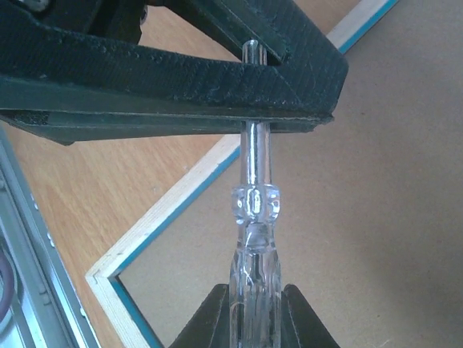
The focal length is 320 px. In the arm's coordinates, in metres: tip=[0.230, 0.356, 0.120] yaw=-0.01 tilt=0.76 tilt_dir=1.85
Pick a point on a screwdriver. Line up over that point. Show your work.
Screwdriver: pixel (255, 241)
Where the gripper would land: (256, 301)
Offset right in the picture ≈ 0.005 m
Offset up in the picture ≈ 0.015 m
Picture right, in the arm's axes = (cos(yaw), sin(yaw)) = (cos(-0.01), sin(-0.01)) = (1.000, -0.010)
Picture up, in the arm's axes = (-sin(yaw), cos(yaw)) = (0.010, 1.000)
Move = offset right × picture right + offset up × picture up = 0.005 × (1.000, -0.010) + 0.015 × (0.010, 1.000) = (0.005, 0.015) m
New position = tip + move = (0.230, 0.356) + (0.005, 0.015) = (0.235, 0.371) m
Length of the move = √(0.005² + 0.015²) = 0.016 m
Lined up to begin with (within 0.02 m)? 0.016 < 0.02, so yes
